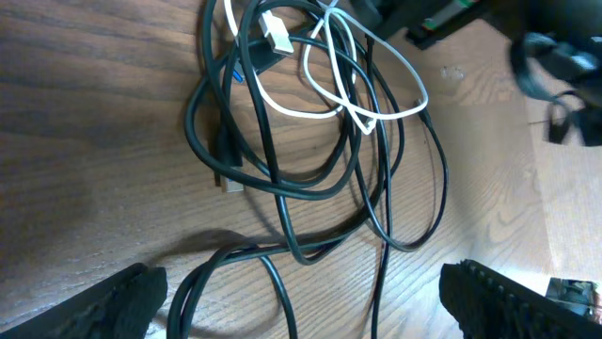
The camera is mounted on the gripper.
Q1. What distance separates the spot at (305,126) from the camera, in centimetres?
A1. 20.7 cm

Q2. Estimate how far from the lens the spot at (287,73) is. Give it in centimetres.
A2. 20.1 cm

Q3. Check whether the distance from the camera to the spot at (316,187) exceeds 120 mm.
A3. yes

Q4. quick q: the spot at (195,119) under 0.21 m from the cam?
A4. yes

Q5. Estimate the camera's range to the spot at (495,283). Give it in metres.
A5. 0.076 m

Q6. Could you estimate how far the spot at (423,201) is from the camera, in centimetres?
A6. 31.8 cm

